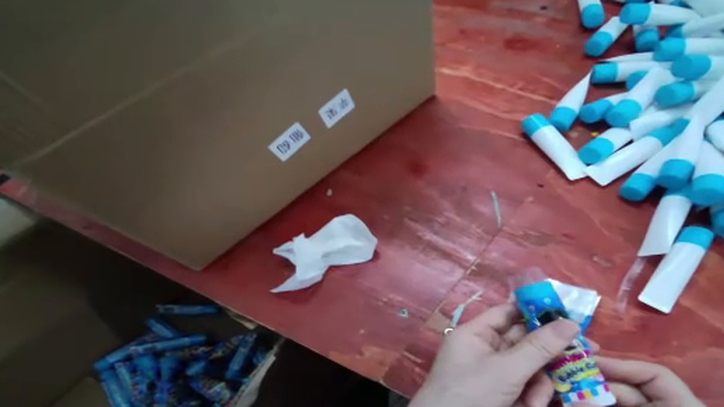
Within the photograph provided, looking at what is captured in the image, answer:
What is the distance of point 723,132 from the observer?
42.6 cm

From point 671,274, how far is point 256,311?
0.385 metres

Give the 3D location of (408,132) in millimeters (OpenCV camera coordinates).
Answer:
(57, -106, 534)

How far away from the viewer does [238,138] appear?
0.387 m

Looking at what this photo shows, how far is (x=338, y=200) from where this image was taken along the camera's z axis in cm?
48.4

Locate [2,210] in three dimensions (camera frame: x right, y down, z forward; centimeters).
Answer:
(-42.5, 1.8, 59.5)

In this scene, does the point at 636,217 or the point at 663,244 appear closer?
the point at 663,244

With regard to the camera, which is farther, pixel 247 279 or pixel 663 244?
pixel 247 279

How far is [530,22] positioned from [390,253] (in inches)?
19.07

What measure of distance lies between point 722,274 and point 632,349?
0.427 feet

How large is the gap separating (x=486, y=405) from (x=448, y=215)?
26.8 cm

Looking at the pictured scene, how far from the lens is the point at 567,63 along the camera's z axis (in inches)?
22.54

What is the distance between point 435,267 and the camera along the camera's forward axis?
411 millimetres

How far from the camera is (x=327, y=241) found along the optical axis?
16.36 inches

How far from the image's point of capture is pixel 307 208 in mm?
482

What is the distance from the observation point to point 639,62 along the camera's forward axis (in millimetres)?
509

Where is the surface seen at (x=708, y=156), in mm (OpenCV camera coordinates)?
(332, -61, 394)

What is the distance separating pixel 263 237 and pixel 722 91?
0.508m

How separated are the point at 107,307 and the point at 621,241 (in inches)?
31.03

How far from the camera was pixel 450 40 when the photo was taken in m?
0.634
